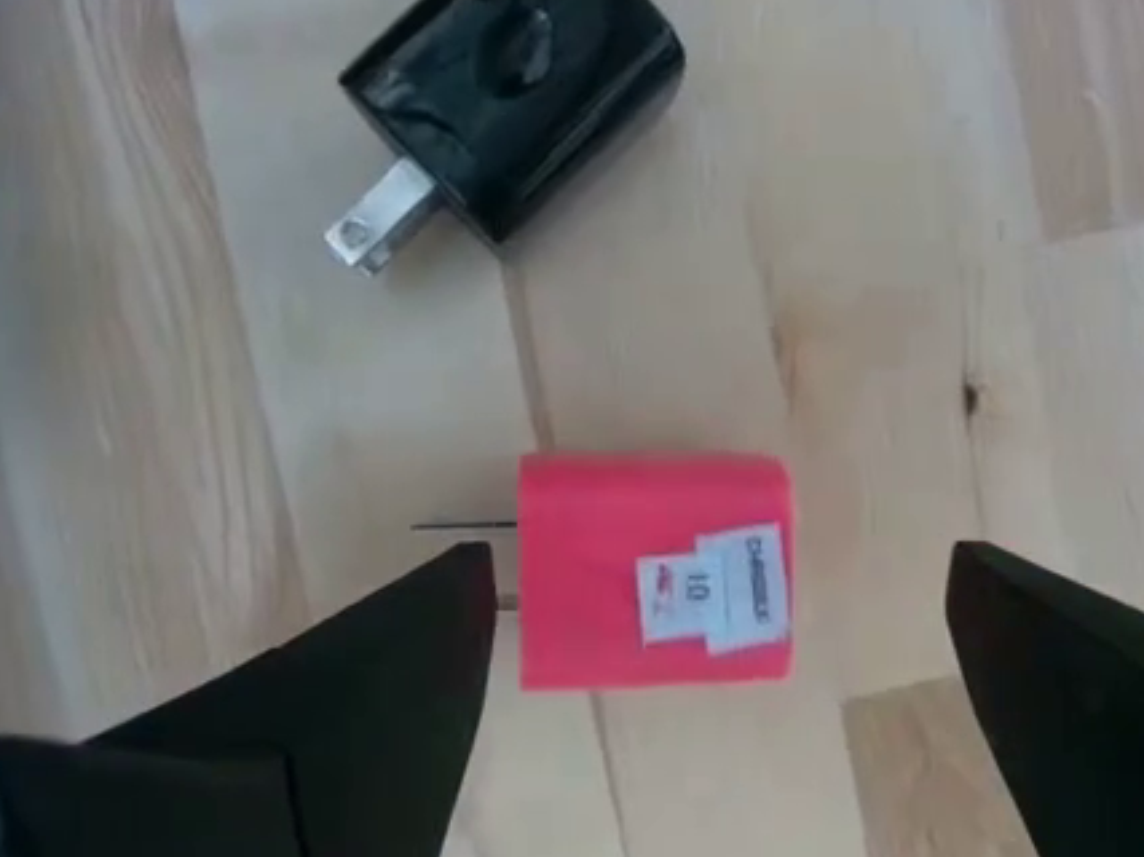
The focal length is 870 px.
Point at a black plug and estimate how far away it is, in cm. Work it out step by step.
Position in the image: (505, 73)
Edge pixels: (394, 21), (552, 188)
Span in the image = √((552 − 394)² + (188 − 21)²) = 230 px
Actual span ≈ 3.0 cm
Distance = focal length × actual span / span in the image = 870 × 3.0 / 230 = 11.3 cm
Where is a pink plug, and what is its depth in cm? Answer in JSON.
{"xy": [652, 577], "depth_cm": 12.0}
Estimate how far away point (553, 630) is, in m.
0.120
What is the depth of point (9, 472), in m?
0.144
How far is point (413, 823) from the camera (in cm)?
8.0
